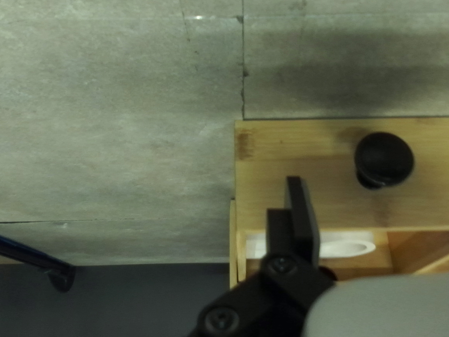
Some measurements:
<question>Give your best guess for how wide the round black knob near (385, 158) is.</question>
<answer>3.0 centimetres</answer>
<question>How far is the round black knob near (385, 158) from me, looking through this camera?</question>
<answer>20.6 centimetres</answer>
